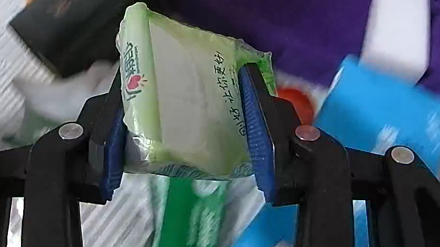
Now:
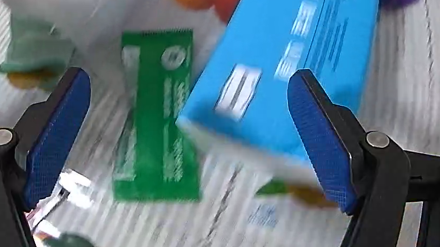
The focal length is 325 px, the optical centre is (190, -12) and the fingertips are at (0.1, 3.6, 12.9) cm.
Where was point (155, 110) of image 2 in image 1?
[178, 238]
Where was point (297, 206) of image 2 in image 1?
out of view
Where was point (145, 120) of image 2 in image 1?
[166, 246]
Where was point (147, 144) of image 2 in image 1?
out of view
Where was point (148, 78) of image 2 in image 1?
[176, 204]
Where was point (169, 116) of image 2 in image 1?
[193, 245]
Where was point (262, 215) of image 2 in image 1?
out of view
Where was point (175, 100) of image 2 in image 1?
[201, 229]
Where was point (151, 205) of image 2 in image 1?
out of view
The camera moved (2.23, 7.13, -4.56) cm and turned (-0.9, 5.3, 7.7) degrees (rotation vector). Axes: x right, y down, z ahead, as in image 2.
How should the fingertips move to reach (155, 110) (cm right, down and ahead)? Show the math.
In image 1: (178, 238)
Lens distortion: too large to triangulate
Depth by eye ~ 20.5 cm
Right of the camera ~ -2.3 cm
Down from the camera ~ 8.2 cm
From the fingertips = (right, down, depth) - fingertips = (-2.3, 8.2, 20.5) - (0.1, 3.6, 12.9) = (-2.4, 4.6, 7.6) cm
Between the fingers? no
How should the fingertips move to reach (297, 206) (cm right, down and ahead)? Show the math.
In image 1: out of view, so can't triangulate
Depth by eye ~ 15.3 cm
Right of the camera ~ 6.4 cm
Down from the camera ~ 12.9 cm
From the fingertips = (right, down, depth) - fingertips = (6.4, 12.9, 15.3) - (0.1, 3.6, 12.9) = (6.3, 9.3, 2.4) cm
Between the fingers? no
